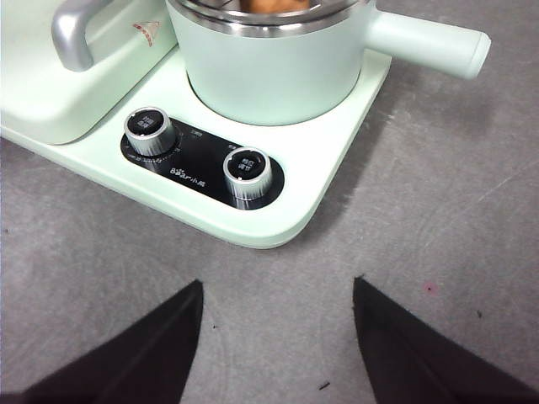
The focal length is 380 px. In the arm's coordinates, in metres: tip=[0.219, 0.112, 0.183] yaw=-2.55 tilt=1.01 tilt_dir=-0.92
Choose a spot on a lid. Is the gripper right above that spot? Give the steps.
Lid: pixel (223, 16)
Where the gripper would land: (296, 389)
Offset right in the picture ≈ -0.036 m
Offset up in the picture ≈ 0.185 m
Picture right, in the arm's axes = (cos(yaw), sin(yaw)) = (cos(-2.55), sin(-2.55)) = (-0.830, -0.558)
Picture up, in the arm's axes = (-sin(yaw), cos(yaw)) = (0.558, -0.830)
Move = offset right * picture right + offset up * picture up = -0.036 * (-0.830, -0.558) + 0.185 * (0.558, -0.830) = (0.133, -0.133) m
New position = tip + move = (0.219, 0.112) + (0.133, -0.133) = (0.352, -0.021) m
Distance to move = sqrt(0.133^2 + (-0.133)^2) = 0.188 m
Lined up (within 0.02 m)? 0.188 >= 0.02, so no
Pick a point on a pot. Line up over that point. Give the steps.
Pot: pixel (263, 69)
Where the gripper would land: (296, 389)
Offset right in the picture ≈ -0.015 m
Offset up in the picture ≈ 0.177 m
Picture right, in the arm's axes = (cos(yaw), sin(yaw)) = (cos(-2.55), sin(-2.55)) = (-0.830, -0.558)
Picture up, in the arm's axes = (-sin(yaw), cos(yaw)) = (0.558, -0.830)
Move = offset right * picture right + offset up * picture up = -0.015 * (-0.830, -0.558) + 0.177 * (0.558, -0.830) = (0.111, -0.139) m
New position = tip + move = (0.219, 0.112) + (0.111, -0.139) = (0.330, -0.027) m
Distance to move = sqrt(0.111^2 + (-0.139)^2) = 0.178 m
Lined up before moving (within 0.02 m)? 0.178 >= 0.02, so no
